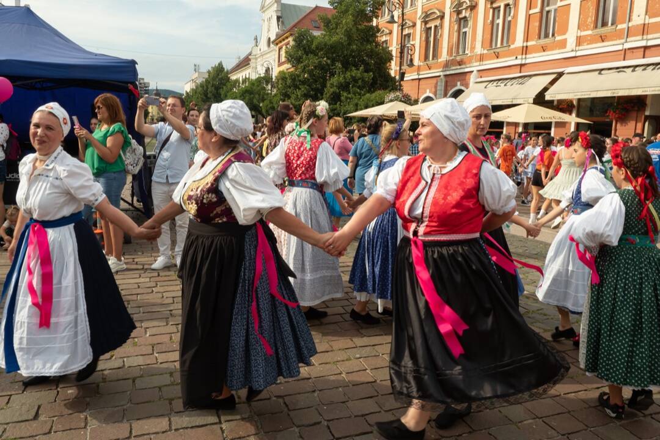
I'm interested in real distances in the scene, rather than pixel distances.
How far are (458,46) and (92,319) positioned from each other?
90.6 feet

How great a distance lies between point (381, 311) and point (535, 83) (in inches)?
793

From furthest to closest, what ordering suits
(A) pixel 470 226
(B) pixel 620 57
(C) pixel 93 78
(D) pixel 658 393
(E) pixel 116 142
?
(B) pixel 620 57 → (C) pixel 93 78 → (E) pixel 116 142 → (D) pixel 658 393 → (A) pixel 470 226

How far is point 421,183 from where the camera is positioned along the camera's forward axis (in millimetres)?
2768

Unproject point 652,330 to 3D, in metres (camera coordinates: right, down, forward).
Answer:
(1.92, 0.66, 3.10)

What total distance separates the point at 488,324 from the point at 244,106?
69.1 inches

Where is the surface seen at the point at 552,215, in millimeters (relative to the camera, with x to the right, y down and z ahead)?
(1852, -38, 4328)

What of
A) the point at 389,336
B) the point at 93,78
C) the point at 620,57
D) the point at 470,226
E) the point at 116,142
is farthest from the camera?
the point at 620,57

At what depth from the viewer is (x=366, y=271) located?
4.68m

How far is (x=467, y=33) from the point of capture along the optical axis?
2705cm

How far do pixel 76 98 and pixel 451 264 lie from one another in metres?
8.99

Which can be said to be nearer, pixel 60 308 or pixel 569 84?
pixel 60 308

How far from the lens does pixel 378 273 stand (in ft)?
15.0

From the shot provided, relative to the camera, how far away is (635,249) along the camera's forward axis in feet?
10.5

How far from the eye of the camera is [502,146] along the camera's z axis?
14031 millimetres

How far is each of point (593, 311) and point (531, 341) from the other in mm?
917

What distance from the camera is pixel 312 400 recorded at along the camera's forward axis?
3357 millimetres

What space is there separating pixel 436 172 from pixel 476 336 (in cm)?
87

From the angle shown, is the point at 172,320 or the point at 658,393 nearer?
the point at 658,393

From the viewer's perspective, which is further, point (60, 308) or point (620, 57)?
point (620, 57)

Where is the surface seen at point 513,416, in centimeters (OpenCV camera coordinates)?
(114, 122, 323)

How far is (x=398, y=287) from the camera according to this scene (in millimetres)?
2844

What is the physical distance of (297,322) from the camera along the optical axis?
317 cm
